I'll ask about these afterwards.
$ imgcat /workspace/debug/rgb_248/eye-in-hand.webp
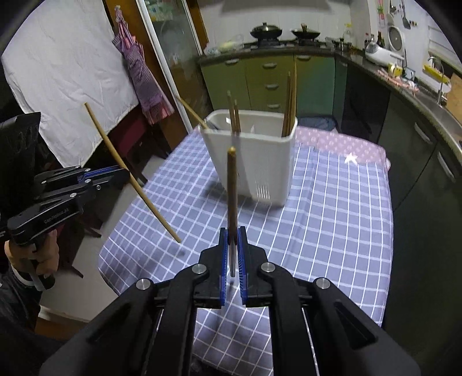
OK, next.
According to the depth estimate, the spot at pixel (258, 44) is 1.3m from the camera.
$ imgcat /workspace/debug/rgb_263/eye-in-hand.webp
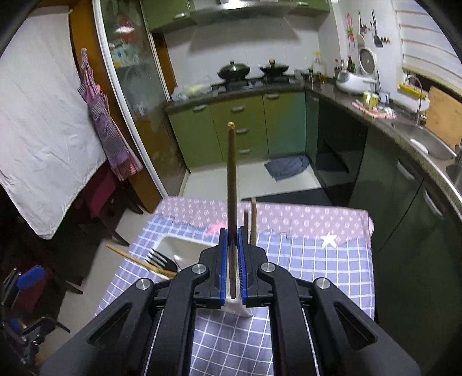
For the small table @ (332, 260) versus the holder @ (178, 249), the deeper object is the small table.
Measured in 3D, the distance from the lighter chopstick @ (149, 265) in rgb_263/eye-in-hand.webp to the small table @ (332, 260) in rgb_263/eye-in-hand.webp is 0.3m.
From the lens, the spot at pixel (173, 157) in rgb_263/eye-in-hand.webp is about 1.6m away.
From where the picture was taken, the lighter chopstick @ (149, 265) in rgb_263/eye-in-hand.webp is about 0.2m away.
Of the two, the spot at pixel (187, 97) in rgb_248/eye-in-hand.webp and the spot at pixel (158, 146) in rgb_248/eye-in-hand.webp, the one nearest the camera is the spot at pixel (187, 97) in rgb_248/eye-in-hand.webp.
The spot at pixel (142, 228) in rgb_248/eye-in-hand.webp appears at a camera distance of 0.4m.
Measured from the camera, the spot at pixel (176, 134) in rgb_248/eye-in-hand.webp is 1.5m away.
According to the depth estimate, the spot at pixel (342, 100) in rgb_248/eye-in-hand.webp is 1.2m from the camera.
